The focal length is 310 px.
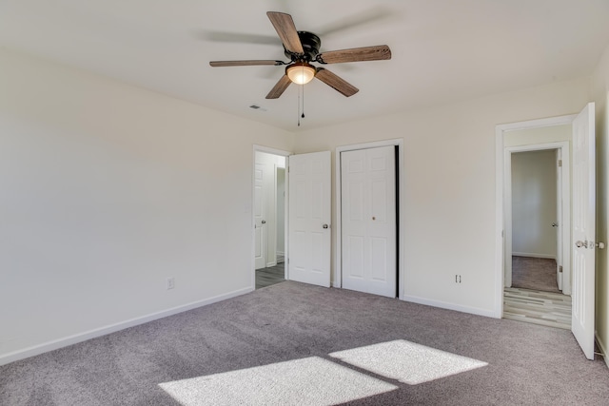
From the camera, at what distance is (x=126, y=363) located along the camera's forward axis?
7.91ft

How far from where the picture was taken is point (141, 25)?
210 centimetres

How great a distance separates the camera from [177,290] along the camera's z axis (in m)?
3.55

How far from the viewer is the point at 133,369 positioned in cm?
233

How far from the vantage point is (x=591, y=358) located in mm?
2414

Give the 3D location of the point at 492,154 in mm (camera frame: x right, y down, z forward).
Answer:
(2099, -542, 3408)

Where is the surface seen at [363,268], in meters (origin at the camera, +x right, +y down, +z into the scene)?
(0.84, 0.94, 4.37)

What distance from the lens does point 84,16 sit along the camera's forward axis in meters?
2.02

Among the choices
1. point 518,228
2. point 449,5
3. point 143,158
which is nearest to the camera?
point 449,5

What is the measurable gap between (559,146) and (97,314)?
598cm

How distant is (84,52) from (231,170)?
2.01 m

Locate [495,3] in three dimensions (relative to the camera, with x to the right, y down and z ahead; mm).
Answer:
(1168, -1223, 1868)

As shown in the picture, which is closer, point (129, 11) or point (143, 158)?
point (129, 11)

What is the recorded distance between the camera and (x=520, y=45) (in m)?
2.35

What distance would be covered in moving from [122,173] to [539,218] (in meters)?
8.01

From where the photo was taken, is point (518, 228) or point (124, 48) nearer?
point (124, 48)

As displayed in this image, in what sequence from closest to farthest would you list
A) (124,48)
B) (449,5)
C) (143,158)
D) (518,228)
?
(449,5) < (124,48) < (143,158) < (518,228)

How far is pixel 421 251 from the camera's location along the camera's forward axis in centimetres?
388

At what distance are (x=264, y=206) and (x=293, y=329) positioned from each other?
3110mm

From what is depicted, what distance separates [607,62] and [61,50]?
4.31 metres

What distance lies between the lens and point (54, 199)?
8.75 feet

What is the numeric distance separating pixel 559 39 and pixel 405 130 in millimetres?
1856

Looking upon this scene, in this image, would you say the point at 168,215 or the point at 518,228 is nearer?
the point at 168,215
